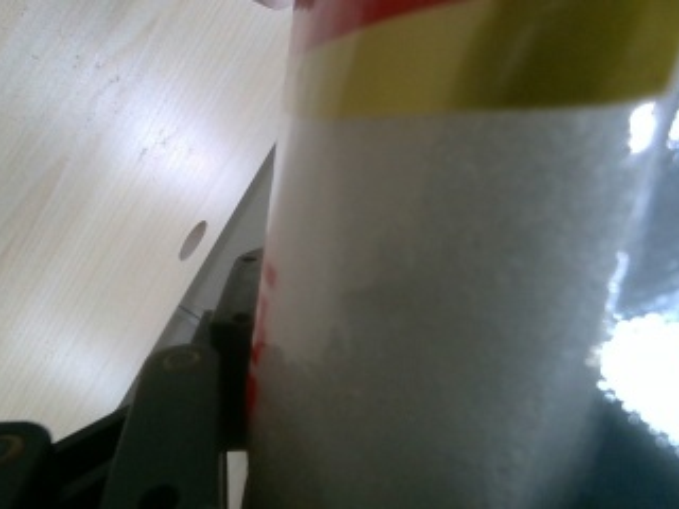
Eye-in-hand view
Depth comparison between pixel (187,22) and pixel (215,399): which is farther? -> pixel (187,22)
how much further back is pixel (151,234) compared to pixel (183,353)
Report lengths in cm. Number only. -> 31.6
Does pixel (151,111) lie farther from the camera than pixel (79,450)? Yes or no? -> yes
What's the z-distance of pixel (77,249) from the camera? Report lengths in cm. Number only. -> 29.1
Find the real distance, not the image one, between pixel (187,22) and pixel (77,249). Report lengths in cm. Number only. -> 16.0
